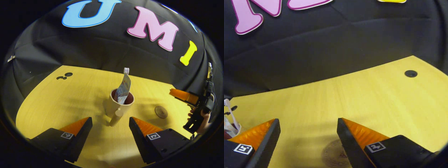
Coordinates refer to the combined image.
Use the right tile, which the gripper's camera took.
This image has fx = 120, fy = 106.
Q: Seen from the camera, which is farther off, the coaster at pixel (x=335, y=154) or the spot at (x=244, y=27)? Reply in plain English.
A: Comparing the spot at (x=244, y=27) and the coaster at pixel (x=335, y=154), the more distant object is the spot at (x=244, y=27).
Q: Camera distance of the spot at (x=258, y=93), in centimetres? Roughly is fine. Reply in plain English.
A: The distance between the lens and the spot at (x=258, y=93) is 50 centimetres.
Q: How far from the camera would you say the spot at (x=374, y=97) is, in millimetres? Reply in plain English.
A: Relative to the camera, the spot at (x=374, y=97) sits at a depth of 330 millimetres.
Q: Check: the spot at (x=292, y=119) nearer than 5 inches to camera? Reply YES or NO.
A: NO
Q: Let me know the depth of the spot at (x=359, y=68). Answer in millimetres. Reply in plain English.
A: The depth of the spot at (x=359, y=68) is 473 millimetres.
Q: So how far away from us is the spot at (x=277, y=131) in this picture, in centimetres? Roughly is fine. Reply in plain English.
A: From where the picture was taken, the spot at (x=277, y=131) is about 12 centimetres away.
